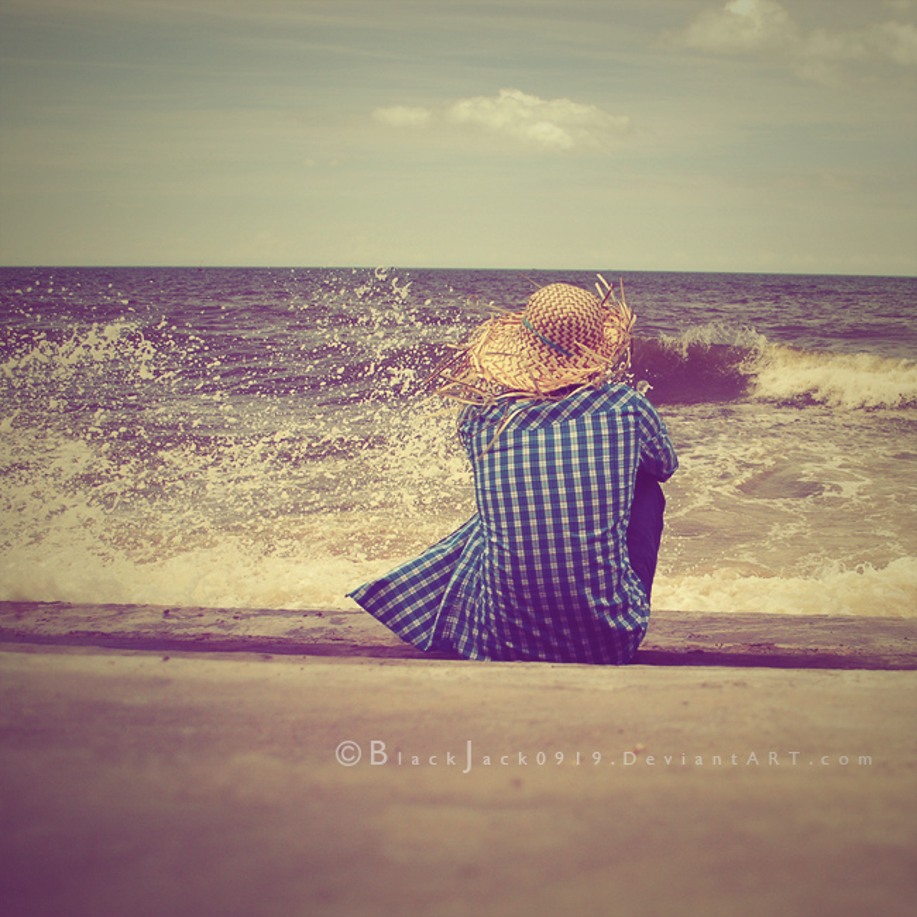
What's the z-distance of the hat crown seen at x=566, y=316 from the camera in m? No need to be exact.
1.7
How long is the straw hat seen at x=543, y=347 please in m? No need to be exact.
0.4
